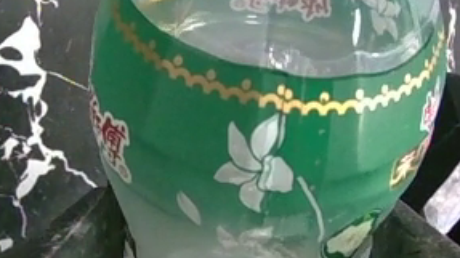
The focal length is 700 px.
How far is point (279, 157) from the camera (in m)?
0.100
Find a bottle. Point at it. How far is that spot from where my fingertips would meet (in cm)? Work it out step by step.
Where the fingertips would meet: pixel (245, 208), depth ≈ 14.9 cm
Bottle: pixel (270, 40), depth ≈ 9.6 cm
Ahead = object depth - fingertip depth = 9.6 - 14.9 = -5.3 cm
Right of the fingertips ≈ 0.4 cm
Down from the fingertips ≈ -3.0 cm
Straight-line distance = √(ahead² + right² + down²) = √((-5.3)² + 0.4² + (-3.0)²) = 6.1 cm
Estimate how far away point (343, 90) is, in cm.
9.8
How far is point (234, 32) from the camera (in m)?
0.096
